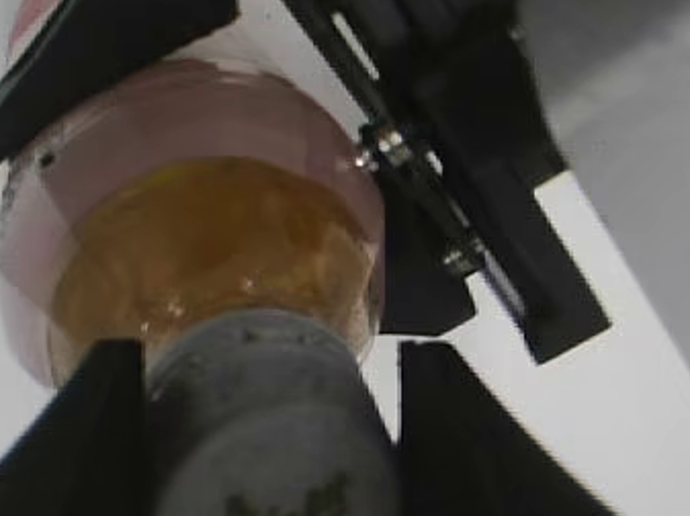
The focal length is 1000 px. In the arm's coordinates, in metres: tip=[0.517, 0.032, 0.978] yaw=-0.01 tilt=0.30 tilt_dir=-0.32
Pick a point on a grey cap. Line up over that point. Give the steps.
Grey cap: pixel (271, 480)
Spot straight below the gripper: (275, 426)
Offset right in the image ≈ -0.005 m
Offset up in the image ≈ 0.006 m, ignoring height (the point only appears below the landing spot because of the viewpoint)
Image right, in the arm's axes = (cos(yaw), sin(yaw)) = (cos(-0.01), sin(-0.01)) = (1.000, -0.010)
Image up, in the arm's axes = (-sin(yaw), cos(yaw)) = (0.010, 1.000)
Move = offset right × image right + offset up × image up = -0.005 × (1.000, -0.010) + 0.006 × (0.010, 1.000) = (-0.005, 0.006) m
New position = tip + move = (0.517, 0.032) + (-0.005, 0.006) = (0.512, 0.038) m
Distance to move = √((-0.005)² + 0.006²) = 0.008 m
Lined up before moving (within 0.02 m)? 0.008 < 0.02, so yes
